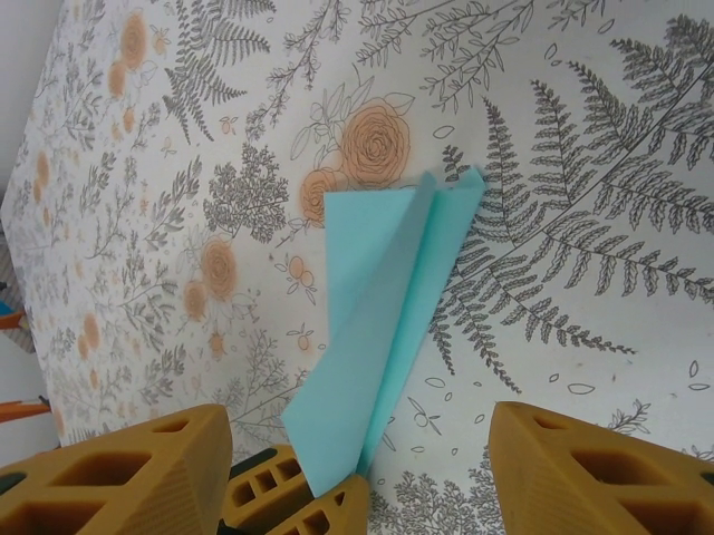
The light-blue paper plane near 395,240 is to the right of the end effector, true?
Yes.
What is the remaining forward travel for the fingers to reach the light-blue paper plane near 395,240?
Around 9.1 centimetres forward.
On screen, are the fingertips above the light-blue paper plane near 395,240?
No.
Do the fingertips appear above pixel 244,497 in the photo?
Yes.
